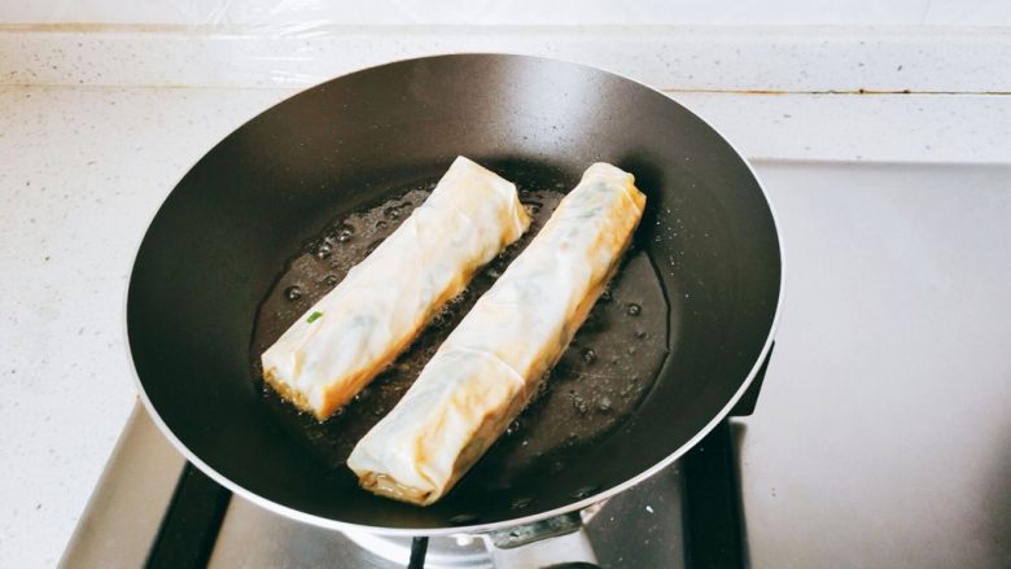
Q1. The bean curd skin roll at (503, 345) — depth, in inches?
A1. As far as I can tell, the bean curd skin roll at (503, 345) is 14.2 in from the camera.

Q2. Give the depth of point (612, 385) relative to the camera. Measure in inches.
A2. The picture puts point (612, 385) at a depth of 14.4 in.

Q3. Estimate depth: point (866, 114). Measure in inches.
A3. Point (866, 114) lies at roughly 19.3 in from the camera.

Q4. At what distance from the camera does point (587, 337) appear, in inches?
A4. In this image, the depth of point (587, 337) is roughly 15.1 in.

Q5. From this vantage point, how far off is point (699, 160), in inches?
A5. The camera depth at point (699, 160) is 15.5 in.

